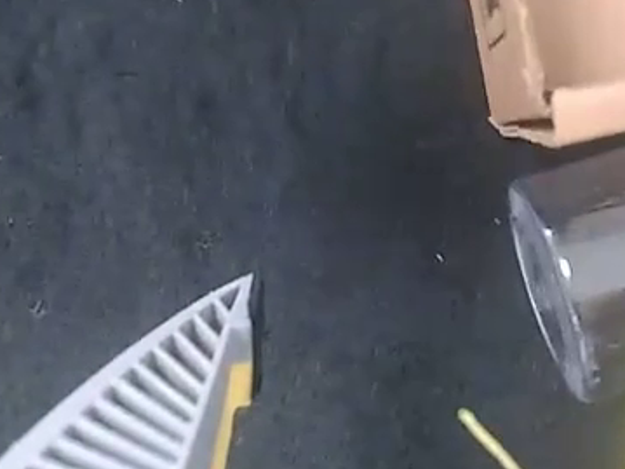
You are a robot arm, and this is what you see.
foreground pick, the spot at pixel (x=232, y=337) vs the spot at pixel (x=302, y=35): the spot at pixel (x=232, y=337)
sensor-to-spot at pixel (x=486, y=312) distance: 16.3 cm
camera depth of the spot at pixel (x=517, y=326): 16.3 cm
